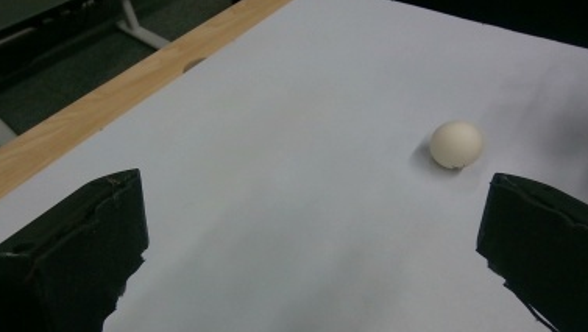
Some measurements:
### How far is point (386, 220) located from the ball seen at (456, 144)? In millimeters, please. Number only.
82

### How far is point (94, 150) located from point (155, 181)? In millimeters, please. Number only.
82

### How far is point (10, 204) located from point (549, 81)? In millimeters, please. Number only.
535

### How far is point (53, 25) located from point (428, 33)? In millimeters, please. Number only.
2114

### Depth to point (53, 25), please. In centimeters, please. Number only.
180.8

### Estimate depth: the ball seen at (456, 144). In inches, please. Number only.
10.6

